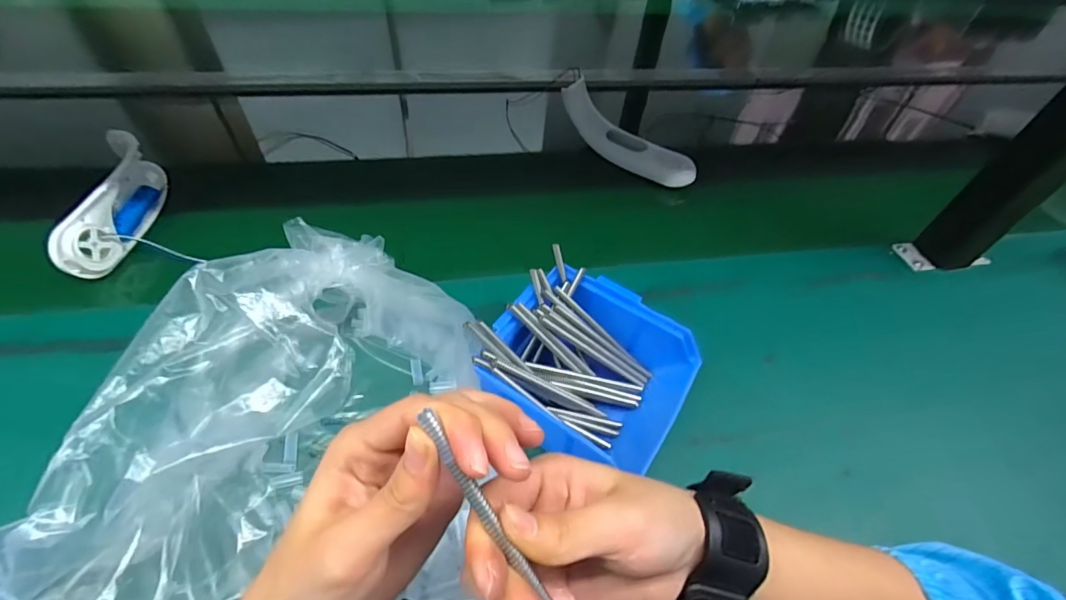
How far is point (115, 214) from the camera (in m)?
0.431
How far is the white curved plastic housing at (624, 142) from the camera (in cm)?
58.2
